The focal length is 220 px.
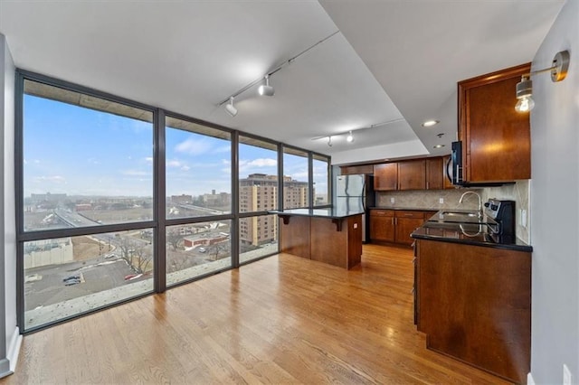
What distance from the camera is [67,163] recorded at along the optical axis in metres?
2.36

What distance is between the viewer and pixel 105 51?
1.77 metres

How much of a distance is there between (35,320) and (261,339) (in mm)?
2243

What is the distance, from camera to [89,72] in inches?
81.9

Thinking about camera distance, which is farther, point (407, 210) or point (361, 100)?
point (407, 210)

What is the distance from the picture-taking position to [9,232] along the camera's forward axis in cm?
179

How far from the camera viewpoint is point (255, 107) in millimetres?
2953

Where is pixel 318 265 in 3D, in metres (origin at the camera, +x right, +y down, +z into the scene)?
(0.53, 1.31, 3.91)

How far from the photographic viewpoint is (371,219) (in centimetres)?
555

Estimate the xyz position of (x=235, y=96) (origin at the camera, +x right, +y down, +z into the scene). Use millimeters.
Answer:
(-637, -1139, 2578)

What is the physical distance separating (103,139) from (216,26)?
2124 millimetres

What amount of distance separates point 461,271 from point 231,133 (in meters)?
3.63

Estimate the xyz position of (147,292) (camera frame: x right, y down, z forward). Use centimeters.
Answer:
(-185, 130, 282)

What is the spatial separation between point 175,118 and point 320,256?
332 centimetres

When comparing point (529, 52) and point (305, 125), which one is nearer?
point (529, 52)

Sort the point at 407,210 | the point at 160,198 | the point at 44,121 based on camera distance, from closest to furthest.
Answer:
the point at 44,121 < the point at 160,198 < the point at 407,210

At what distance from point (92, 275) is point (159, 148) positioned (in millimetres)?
1692

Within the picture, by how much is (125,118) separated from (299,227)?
329 cm

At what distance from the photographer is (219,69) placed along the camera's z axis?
2.00m

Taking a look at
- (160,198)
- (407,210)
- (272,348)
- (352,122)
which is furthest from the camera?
(407,210)

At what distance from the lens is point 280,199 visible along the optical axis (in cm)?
489

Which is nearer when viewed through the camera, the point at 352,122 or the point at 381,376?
the point at 381,376

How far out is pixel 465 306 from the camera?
5.33 feet
